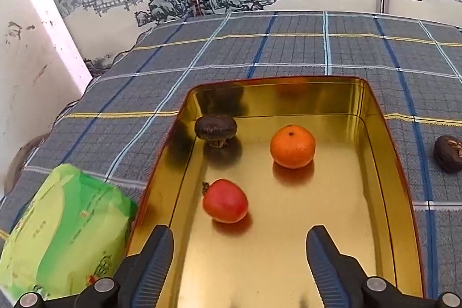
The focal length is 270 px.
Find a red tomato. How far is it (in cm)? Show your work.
Position in the image: (224, 202)
Opposite edges: (202, 201), (247, 201)
Size in the image = 247 - 202 = 45 px
Real size ≈ 3.3 cm
Depth = focal length * real size / size in the image = 270 * 3.3 / 45 = 19.8 cm
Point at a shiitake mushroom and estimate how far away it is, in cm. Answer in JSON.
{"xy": [450, 152], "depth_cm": 19.5}
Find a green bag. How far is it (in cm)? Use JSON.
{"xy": [66, 242], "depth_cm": 16.3}
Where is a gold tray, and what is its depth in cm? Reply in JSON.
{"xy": [239, 301], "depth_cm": 17.3}
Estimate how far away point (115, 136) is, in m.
0.32
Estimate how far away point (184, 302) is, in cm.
17.6
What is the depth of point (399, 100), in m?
0.28
